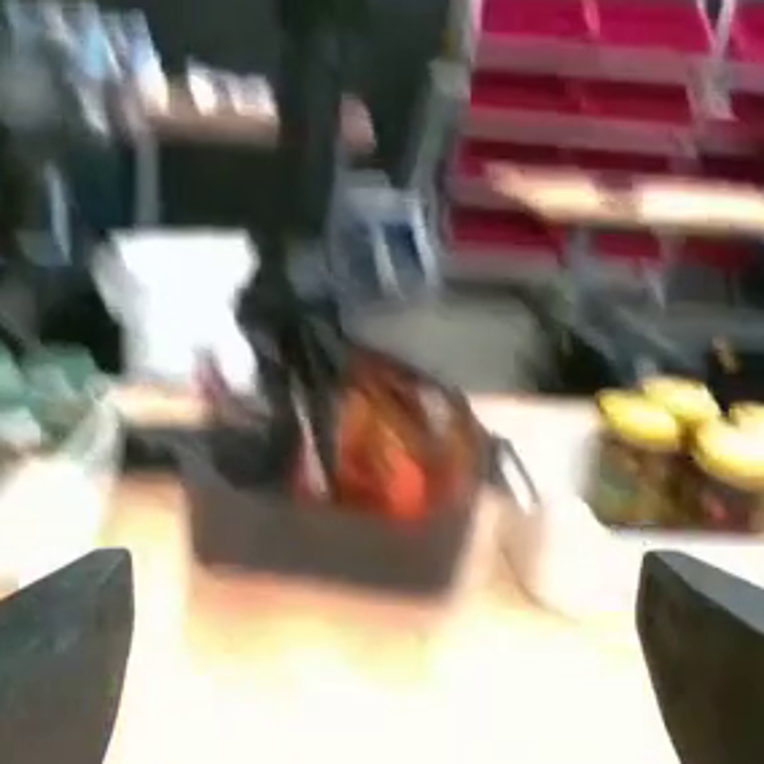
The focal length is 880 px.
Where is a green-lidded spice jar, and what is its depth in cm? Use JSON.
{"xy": [630, 482], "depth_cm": 56.5}
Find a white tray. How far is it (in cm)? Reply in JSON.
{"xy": [577, 560], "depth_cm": 53.8}
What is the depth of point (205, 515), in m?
0.560
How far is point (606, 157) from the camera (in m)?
3.996
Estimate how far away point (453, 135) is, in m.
3.979
